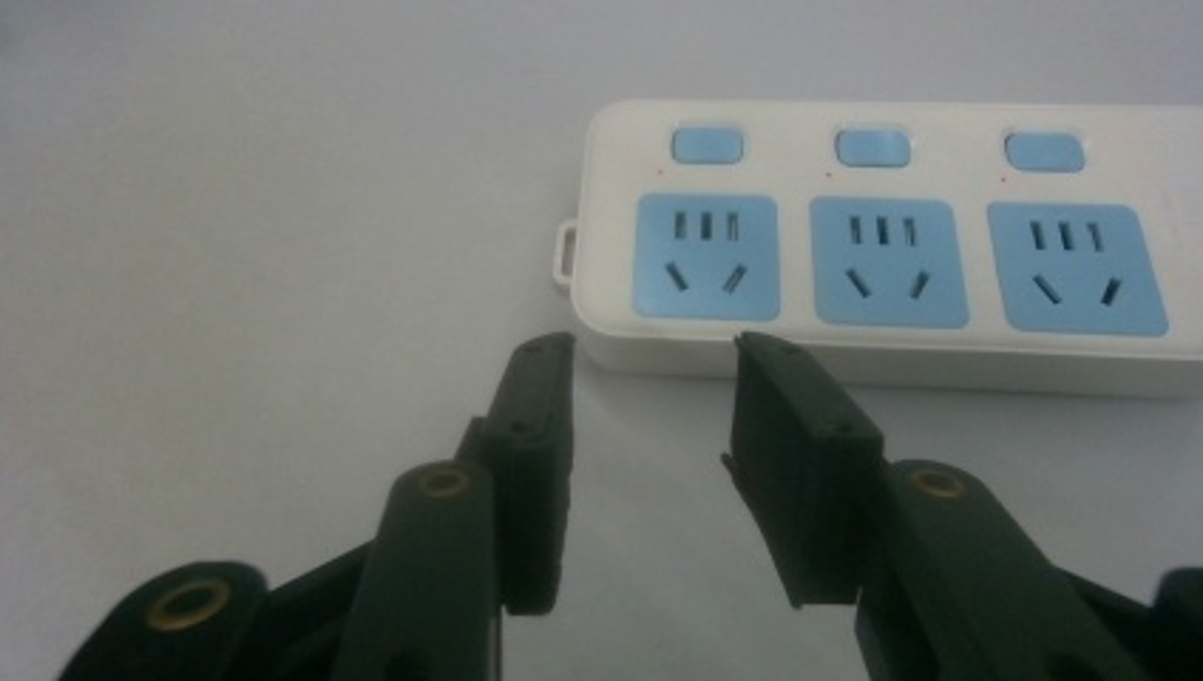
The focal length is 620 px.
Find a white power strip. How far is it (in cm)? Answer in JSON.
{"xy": [957, 242], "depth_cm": 14.5}
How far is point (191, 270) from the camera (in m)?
0.19
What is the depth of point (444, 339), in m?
0.18
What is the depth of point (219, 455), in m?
0.17
